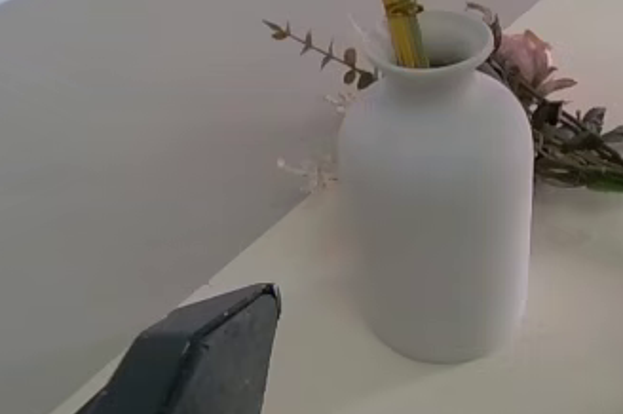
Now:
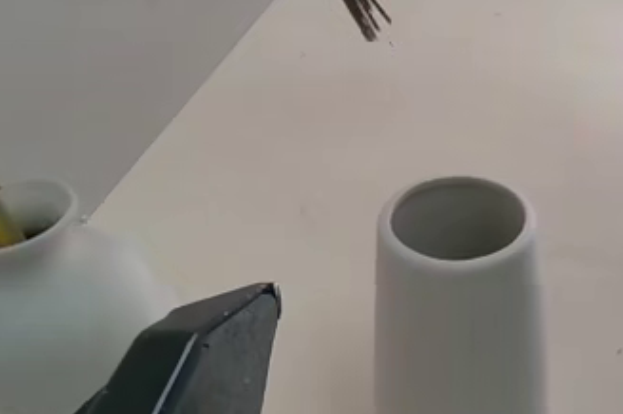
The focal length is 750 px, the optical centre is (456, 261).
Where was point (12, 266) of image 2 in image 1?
[412, 89]
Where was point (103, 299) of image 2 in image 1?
[489, 147]
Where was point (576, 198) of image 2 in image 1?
out of view
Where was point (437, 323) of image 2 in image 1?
out of view
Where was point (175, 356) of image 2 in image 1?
on the gripper
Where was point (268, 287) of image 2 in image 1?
on the gripper
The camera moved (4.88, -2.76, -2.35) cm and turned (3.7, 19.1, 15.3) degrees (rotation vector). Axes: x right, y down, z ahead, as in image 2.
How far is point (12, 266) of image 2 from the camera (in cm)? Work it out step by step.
In image 1: (412, 89)
Lens distortion: too large to triangulate
Estimated depth: about 25.8 cm
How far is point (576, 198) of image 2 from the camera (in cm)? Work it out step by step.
In image 1: out of view, so can't triangulate
Estimated depth: about 48.6 cm
